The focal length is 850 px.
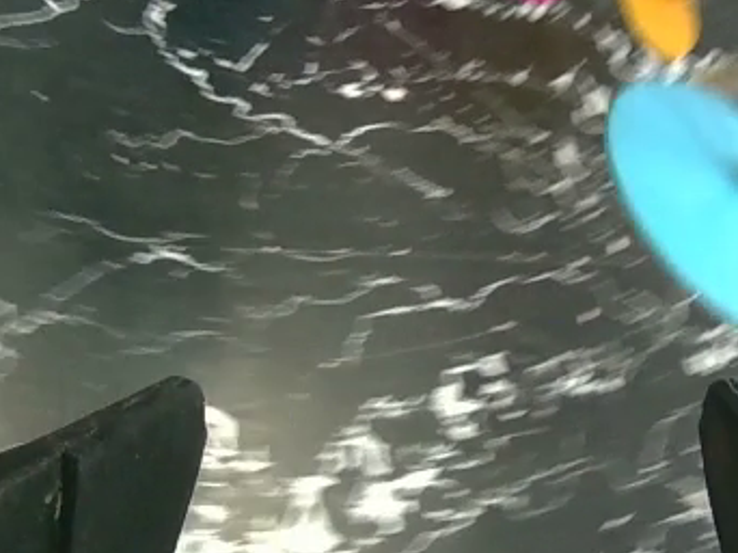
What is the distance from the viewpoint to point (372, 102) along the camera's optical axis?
1.177ft

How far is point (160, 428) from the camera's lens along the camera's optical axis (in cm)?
13.2

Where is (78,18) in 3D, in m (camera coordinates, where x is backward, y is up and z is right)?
(-0.294, 0.084, -0.093)

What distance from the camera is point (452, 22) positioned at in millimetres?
396

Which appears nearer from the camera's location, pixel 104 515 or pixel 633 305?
pixel 104 515

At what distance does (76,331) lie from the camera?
27.4 cm

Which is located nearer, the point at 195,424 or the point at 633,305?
the point at 195,424

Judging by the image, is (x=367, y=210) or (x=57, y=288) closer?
(x=57, y=288)

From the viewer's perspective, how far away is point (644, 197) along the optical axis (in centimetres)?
18.0

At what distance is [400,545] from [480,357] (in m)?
0.088

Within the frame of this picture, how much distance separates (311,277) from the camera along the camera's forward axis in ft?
1.069

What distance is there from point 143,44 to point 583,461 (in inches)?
10.18

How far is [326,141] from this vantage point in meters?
0.342

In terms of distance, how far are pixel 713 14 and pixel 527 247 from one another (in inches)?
10.62

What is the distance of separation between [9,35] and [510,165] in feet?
0.703

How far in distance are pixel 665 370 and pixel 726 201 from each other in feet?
0.900

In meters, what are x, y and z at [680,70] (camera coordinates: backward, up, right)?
(-0.508, 0.129, 0.193)

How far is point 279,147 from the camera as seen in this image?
0.329 meters

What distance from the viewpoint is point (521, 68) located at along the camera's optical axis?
419 millimetres

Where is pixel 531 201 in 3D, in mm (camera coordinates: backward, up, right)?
(-405, 36, 79)

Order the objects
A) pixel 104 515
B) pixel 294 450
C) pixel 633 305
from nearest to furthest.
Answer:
1. pixel 104 515
2. pixel 294 450
3. pixel 633 305

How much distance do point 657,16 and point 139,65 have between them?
1.078ft

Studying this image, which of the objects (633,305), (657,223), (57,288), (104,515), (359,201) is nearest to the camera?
(104,515)
